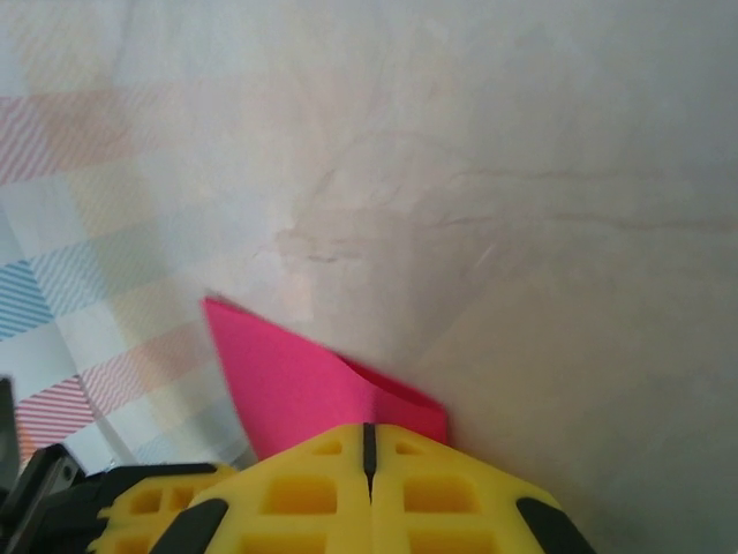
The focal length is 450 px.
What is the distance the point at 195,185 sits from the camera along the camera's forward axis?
0.120 meters

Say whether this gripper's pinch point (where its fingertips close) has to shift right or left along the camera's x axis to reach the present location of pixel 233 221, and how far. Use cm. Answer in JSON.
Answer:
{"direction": "left", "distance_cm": 3.4}

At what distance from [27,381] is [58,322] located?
143 mm

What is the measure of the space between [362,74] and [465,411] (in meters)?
0.057

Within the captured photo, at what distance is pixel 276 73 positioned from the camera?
80 millimetres

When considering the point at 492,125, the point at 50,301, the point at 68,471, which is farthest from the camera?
the point at 50,301

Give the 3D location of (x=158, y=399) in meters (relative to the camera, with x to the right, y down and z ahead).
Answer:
(-0.121, 0.071, 0.266)

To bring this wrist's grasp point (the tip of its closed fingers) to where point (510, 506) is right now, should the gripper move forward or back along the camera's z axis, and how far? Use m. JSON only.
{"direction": "back", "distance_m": 0.033}

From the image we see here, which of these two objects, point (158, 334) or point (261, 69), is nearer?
point (261, 69)

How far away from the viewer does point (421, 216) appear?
0.225ft

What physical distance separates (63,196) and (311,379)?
20.2 cm

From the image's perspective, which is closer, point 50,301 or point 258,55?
point 258,55

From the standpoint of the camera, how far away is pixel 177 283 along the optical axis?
0.528 ft

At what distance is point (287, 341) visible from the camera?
0.381 ft

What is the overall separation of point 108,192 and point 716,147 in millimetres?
192

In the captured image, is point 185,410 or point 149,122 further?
point 185,410

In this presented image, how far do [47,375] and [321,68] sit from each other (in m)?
0.677

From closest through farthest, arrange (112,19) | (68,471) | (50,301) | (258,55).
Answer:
(258,55) → (112,19) → (68,471) → (50,301)

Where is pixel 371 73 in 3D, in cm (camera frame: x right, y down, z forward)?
(0.1, -2.9, 6.5)

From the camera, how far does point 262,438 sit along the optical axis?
0.163 meters

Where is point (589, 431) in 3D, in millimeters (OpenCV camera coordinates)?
(31, 21, 62)

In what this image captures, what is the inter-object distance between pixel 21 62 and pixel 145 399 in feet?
0.660

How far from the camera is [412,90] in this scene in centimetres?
6.1

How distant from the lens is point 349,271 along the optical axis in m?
0.087

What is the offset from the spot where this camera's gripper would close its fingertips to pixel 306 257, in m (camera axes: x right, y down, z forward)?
(-0.014, -0.039, 0.003)

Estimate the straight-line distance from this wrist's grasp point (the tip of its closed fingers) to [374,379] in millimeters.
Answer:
14

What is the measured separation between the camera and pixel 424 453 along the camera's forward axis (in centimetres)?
7.6
